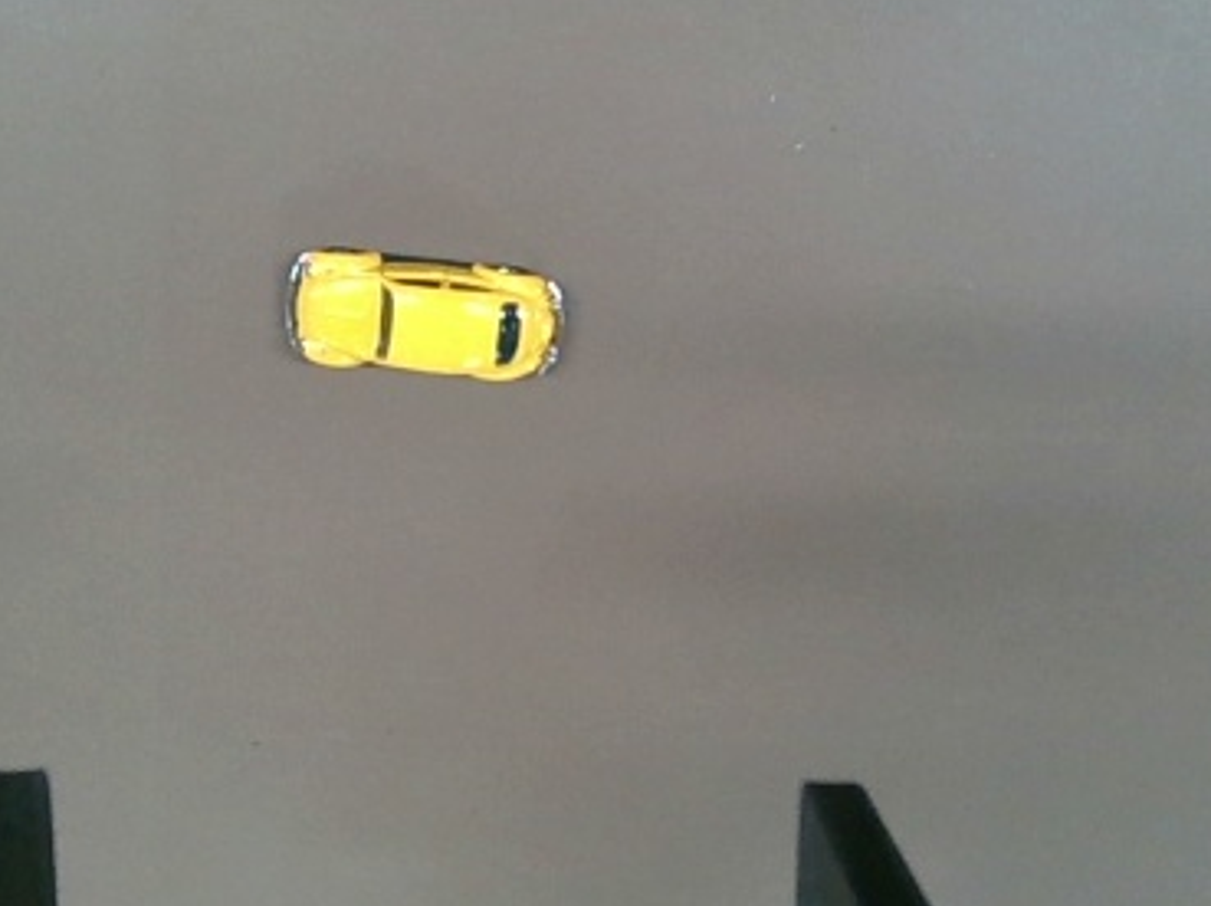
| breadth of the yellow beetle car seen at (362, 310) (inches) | 1.8 |
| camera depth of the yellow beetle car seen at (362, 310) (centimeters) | 50.7 |
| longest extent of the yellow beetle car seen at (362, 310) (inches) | 4.5 |
